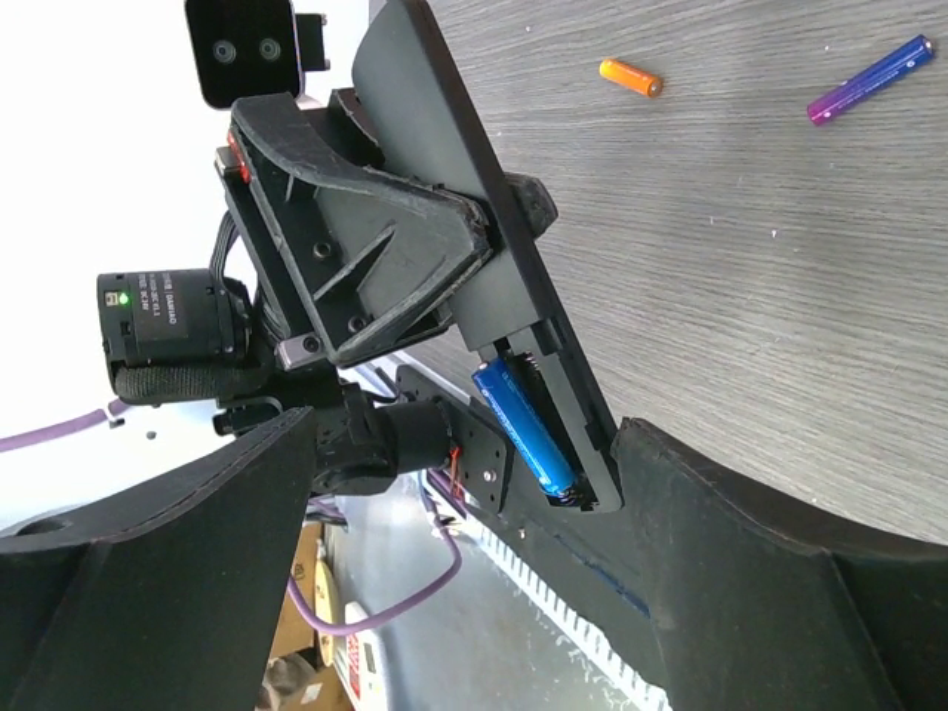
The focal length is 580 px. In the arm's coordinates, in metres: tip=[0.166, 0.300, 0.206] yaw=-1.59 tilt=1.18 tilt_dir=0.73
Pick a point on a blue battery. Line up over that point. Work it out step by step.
Blue battery: pixel (495, 381)
Spot straight below the gripper: (537, 415)
Error right in the image ≈ -0.008 m
Error up in the image ≈ 0.009 m
Image right, in the arm's axes = (cos(yaw), sin(yaw)) = (cos(-1.59), sin(-1.59)) = (-0.019, -1.000)
Image up, in the arm's axes = (-sin(yaw), cos(yaw)) = (1.000, -0.019)
Move = error right · image right + error up · image up = -0.008 · (-0.019, -1.000) + 0.009 · (1.000, -0.019) = (0.009, 0.008) m
Target = tip + move = (0.166, 0.300) + (0.009, 0.008) = (0.175, 0.308) m
Distance to move = √(0.009² + 0.008²) = 0.012 m
Lined up before moving (within 0.02 m)? 0.012 < 0.02, so yes
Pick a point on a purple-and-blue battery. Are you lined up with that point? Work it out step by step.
Purple-and-blue battery: pixel (916, 52)
Spot straight below the gripper: (537, 415)
Error right in the image ≈ 0.019 m
Error up in the image ≈ 0.121 m
Image right, in the arm's axes = (cos(yaw), sin(yaw)) = (cos(-1.59), sin(-1.59)) = (-0.019, -1.000)
Image up, in the arm's axes = (-sin(yaw), cos(yaw)) = (1.000, -0.019)
Move = error right · image right + error up · image up = 0.019 · (-0.019, -1.000) + 0.121 · (1.000, -0.019) = (0.121, -0.021) m
Target = tip + move = (0.166, 0.300) + (0.121, -0.021) = (0.287, 0.279) m
Distance to move = √(0.121² + (-0.021)²) = 0.123 m
Lined up (within 0.02 m)? 0.123 ≥ 0.02, so no
